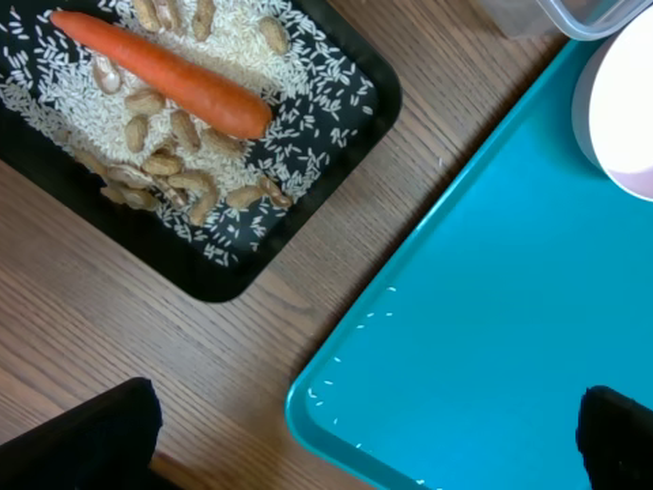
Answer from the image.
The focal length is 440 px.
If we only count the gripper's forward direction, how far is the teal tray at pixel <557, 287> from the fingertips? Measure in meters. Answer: That'd be 0.220 m.
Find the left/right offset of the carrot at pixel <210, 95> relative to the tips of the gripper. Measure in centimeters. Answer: 9.3 cm left, roughly.
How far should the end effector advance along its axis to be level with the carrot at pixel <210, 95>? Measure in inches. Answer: Close to 7.8 in.
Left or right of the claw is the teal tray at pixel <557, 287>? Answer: Hmm, right.
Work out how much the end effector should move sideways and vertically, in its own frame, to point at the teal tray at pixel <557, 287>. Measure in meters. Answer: Shift 0.144 m right and 0.105 m down.
